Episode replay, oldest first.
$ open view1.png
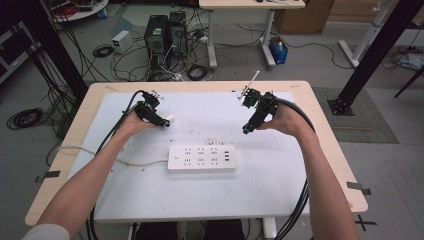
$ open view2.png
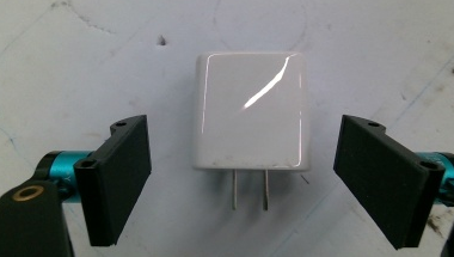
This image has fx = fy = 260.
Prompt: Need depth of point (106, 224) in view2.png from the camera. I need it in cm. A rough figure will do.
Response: 7

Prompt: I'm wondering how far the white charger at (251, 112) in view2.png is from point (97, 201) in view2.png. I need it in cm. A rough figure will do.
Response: 6

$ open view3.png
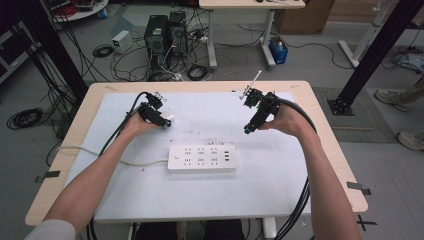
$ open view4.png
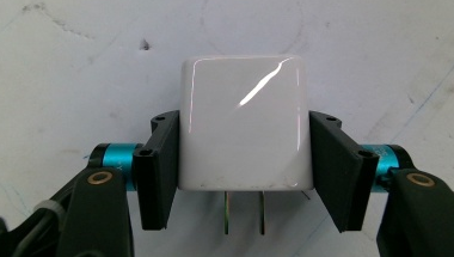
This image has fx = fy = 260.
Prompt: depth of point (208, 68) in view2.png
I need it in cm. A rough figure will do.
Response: 11

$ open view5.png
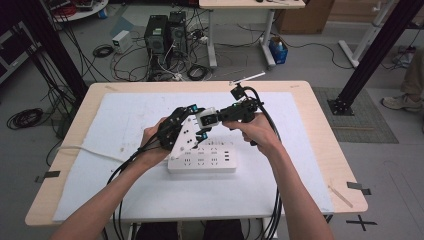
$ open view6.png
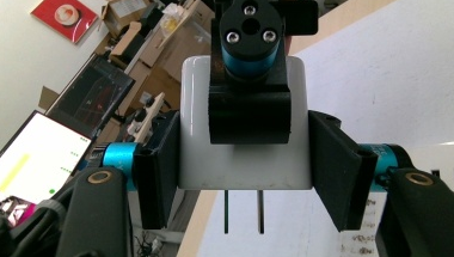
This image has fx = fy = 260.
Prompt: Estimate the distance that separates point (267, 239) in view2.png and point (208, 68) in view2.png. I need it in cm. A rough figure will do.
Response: 8

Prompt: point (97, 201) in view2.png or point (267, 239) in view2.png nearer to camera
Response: point (97, 201) in view2.png

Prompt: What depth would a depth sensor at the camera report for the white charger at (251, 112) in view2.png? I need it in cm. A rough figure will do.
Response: 10

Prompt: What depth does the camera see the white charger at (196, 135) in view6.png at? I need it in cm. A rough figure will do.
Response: 9

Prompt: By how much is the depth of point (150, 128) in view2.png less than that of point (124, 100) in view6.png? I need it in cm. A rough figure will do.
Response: 211

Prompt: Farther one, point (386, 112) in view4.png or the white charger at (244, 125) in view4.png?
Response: point (386, 112) in view4.png

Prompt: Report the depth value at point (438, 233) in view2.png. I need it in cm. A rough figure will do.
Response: 11

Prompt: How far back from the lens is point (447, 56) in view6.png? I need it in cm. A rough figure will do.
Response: 27

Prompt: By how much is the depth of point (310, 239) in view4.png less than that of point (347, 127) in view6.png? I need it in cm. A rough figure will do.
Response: 22

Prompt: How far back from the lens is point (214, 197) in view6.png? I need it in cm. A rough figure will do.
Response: 48

